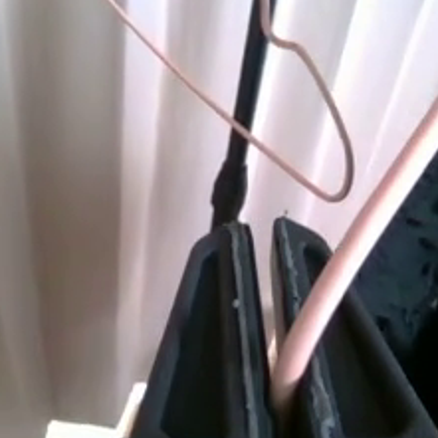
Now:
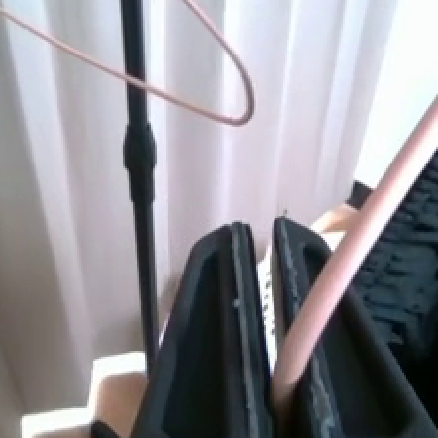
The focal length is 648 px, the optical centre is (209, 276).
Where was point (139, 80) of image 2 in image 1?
[246, 126]
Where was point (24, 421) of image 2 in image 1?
[51, 426]
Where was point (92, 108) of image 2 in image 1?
[189, 133]
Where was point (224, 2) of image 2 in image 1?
[344, 47]
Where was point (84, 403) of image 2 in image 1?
[113, 425]
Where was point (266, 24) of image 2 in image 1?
[379, 83]
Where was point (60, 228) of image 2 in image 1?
[130, 245]
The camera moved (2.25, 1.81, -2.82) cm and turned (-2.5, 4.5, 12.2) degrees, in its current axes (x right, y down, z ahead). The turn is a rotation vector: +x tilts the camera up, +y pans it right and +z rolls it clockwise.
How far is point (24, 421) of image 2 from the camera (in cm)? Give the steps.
Match in image 1: (51, 426)
Lens distortion: small
Without the rotation = (51, 426) rotated by (2.5, -4.5, -12.2) degrees = (31, 435)
Parallax in y = 435 - 421 = 14 px
Pixels from centre = 435 - 276 = 159 px
Depth = (focal length × move down - pixels from centre × move ahead) / parallax = (648 × 1.81 - 159 × (-2.82)) / 14 = (1172.88 - (-448.38)) / 14 = 1621.26 / 14 = 115.8 cm
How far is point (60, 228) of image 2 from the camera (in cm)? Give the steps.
Match in image 1: (130, 245)
Lens distortion: small
Without the rotation = (130, 245) rotated by (2.5, -4.5, -12.2) degrees = (70, 239)
Parallax in y = 239 - 228 = 11 px
Pixels from centre = 239 - 276 = -37 px
Depth = (focal length × move down - pixels from centre × move ahead) / parallax = (648 × 1.81 - (-37) × (-2.82)) / 11 = (1172.88 - 104.34) / 11 = 1068.54 / 11 = 97.1 cm
